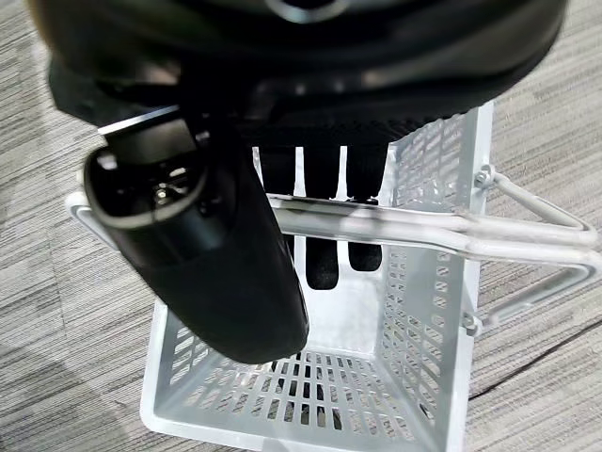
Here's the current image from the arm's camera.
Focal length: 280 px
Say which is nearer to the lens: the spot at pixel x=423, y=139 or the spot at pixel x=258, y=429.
the spot at pixel x=258, y=429
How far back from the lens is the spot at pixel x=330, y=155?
~10.7cm
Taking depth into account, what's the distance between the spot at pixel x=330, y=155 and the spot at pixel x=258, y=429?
~24.1cm
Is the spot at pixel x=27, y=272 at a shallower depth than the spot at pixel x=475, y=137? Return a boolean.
false
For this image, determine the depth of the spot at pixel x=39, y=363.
~57.0cm
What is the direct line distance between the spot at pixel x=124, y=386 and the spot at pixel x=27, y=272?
~32.2cm
